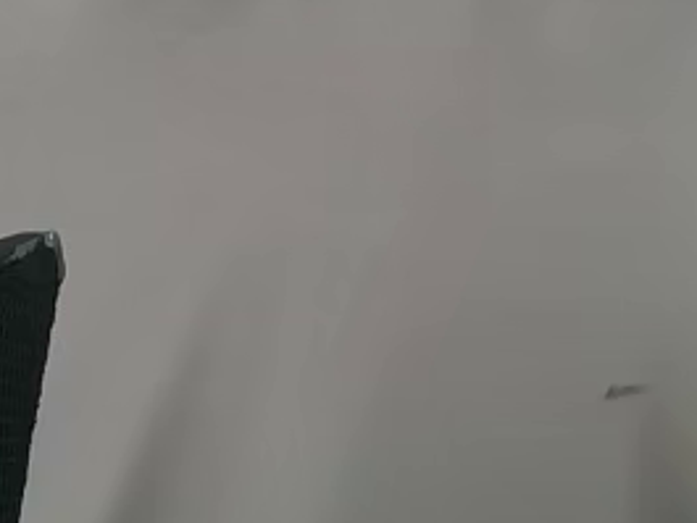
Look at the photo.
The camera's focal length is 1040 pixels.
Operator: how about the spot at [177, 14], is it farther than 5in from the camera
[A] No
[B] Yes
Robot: B
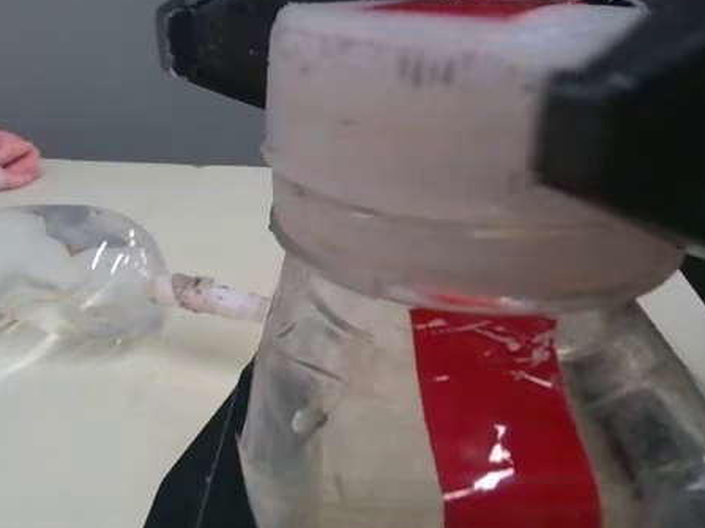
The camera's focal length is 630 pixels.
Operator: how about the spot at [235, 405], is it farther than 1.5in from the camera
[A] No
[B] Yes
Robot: B
